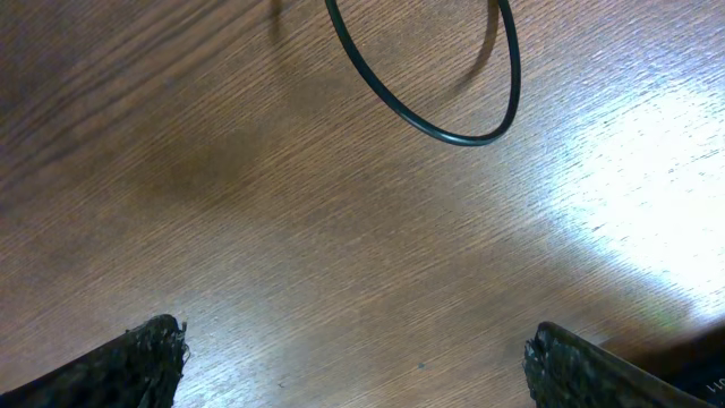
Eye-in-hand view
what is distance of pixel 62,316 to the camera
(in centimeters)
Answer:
25.1
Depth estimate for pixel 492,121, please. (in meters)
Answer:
0.208
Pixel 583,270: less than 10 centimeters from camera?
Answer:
no
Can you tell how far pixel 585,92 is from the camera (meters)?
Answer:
0.202
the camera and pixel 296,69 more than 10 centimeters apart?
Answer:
yes
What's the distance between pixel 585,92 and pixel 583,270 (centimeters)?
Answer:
10.7
